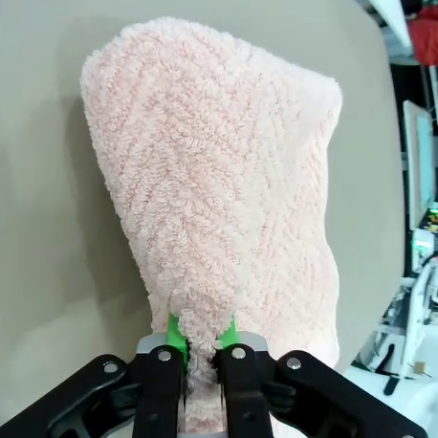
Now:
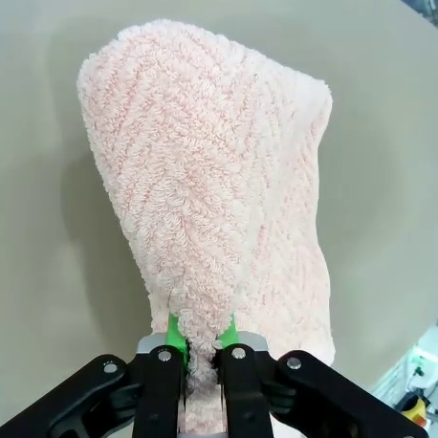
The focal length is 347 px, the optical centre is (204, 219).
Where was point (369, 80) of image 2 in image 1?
[129, 12]
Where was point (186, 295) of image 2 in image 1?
moved
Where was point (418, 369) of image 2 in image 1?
hidden
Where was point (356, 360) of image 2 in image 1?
out of view
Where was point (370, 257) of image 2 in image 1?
hidden
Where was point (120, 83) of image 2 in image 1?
moved
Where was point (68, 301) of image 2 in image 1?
out of view
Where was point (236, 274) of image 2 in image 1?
moved
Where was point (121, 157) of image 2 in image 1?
moved
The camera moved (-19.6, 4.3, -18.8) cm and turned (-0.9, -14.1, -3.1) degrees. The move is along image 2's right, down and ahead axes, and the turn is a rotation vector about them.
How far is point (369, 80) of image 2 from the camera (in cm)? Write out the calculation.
Same point in image 1: (129, 12)
Lens distortion: too large to triangulate
Depth by eye ≈ 37.0 cm
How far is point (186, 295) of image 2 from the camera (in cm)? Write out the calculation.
Same point in image 1: it moved, so can't triangulate
Depth by eye ≈ 12.1 cm
